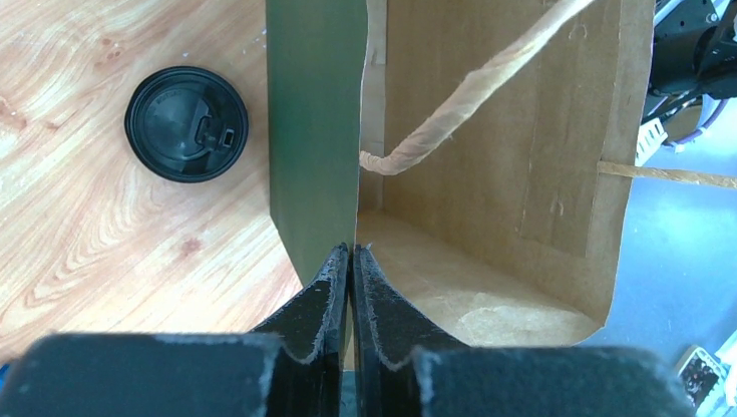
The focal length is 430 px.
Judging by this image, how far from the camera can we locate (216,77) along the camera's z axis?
340 mm

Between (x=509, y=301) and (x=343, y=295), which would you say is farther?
(x=509, y=301)

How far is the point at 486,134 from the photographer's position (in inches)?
10.33

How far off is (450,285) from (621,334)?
443mm

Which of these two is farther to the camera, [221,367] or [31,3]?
[31,3]

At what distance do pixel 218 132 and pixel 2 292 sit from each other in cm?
21.3

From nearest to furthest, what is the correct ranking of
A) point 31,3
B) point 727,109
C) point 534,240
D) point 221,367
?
point 221,367
point 534,240
point 31,3
point 727,109

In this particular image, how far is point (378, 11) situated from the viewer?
15.29 inches

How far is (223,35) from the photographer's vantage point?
1.165 feet

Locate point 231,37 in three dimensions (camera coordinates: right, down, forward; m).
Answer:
(-0.116, -0.144, 0.357)

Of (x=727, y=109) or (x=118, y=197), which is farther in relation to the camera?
(x=727, y=109)

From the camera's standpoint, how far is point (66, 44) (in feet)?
1.052

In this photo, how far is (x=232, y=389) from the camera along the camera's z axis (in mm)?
31

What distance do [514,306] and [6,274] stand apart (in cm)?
37.8

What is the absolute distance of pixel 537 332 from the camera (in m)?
0.200

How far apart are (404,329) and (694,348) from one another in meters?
0.692

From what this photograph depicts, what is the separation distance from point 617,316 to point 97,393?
0.627m

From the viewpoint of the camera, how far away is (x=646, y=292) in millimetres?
561

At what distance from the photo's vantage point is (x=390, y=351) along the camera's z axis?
2.63 inches

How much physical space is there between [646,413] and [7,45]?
0.423 meters

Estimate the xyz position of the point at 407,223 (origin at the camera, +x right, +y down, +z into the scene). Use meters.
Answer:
(0.032, 0.012, 0.363)

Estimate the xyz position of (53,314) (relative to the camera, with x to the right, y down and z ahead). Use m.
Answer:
(-0.261, 0.087, 0.348)

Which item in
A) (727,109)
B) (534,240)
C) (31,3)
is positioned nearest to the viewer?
(534,240)
